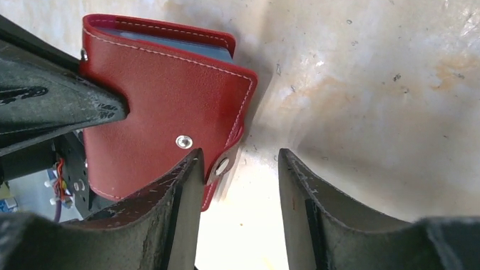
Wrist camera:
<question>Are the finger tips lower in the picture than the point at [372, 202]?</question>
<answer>no</answer>
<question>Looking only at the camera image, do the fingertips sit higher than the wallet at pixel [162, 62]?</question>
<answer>no</answer>
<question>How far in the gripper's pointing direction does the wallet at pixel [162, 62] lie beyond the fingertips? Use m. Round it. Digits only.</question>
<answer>0.03</answer>
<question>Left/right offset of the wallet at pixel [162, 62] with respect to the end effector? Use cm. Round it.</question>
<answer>left 4</answer>
